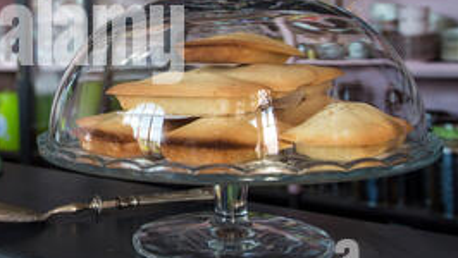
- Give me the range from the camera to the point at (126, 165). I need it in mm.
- About 744 mm
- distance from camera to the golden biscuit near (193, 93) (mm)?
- About 754 mm
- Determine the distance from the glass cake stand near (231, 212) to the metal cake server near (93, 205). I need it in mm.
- About 128 mm
